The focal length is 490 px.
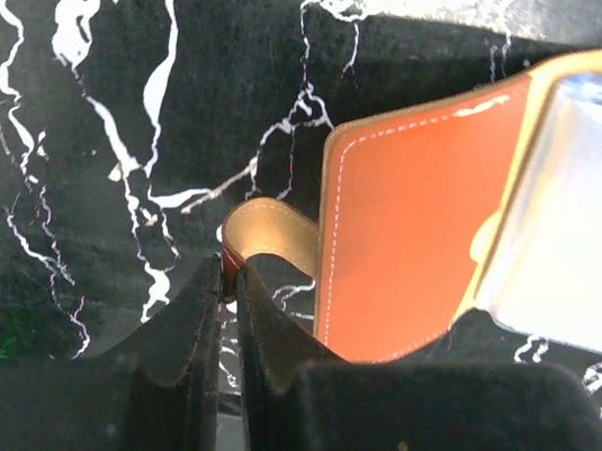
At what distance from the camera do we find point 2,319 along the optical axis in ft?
0.72

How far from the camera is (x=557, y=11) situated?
0.13m

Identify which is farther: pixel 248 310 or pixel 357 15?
pixel 357 15

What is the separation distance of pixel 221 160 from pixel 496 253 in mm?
96

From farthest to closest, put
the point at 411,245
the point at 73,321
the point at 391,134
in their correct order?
the point at 73,321, the point at 411,245, the point at 391,134

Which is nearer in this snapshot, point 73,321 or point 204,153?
point 204,153

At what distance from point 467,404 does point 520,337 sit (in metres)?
0.21

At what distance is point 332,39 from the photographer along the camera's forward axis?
135 millimetres

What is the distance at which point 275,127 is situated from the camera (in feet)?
0.50

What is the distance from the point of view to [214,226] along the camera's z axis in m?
0.18

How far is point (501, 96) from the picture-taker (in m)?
0.13

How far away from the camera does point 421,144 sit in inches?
5.08

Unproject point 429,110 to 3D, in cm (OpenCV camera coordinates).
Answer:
(3.2, -2.9, 12.7)

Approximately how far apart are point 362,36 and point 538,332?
12.7 centimetres

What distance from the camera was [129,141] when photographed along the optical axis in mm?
155

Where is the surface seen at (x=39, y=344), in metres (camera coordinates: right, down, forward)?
(-0.133, 0.061, 0.234)

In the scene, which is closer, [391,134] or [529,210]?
[391,134]

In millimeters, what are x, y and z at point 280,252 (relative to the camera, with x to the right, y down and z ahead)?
(-7, 9, 167)

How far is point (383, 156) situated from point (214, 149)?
0.193 ft

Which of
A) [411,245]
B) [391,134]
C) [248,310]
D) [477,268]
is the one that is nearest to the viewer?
[248,310]

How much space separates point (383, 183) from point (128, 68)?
0.08 m

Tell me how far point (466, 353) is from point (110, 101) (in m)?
0.19

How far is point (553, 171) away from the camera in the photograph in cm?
14.8
